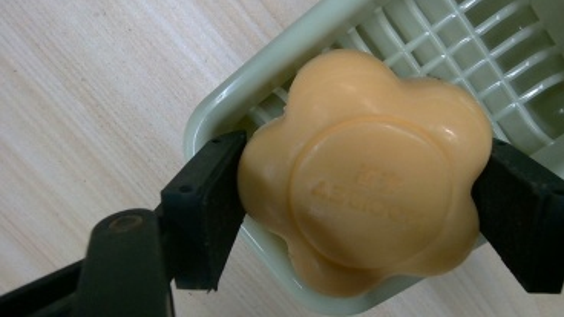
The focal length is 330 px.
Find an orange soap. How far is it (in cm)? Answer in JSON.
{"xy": [367, 183], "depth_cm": 7.2}
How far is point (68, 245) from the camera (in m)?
0.148
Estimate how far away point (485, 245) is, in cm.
13.3
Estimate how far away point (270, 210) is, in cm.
7.9
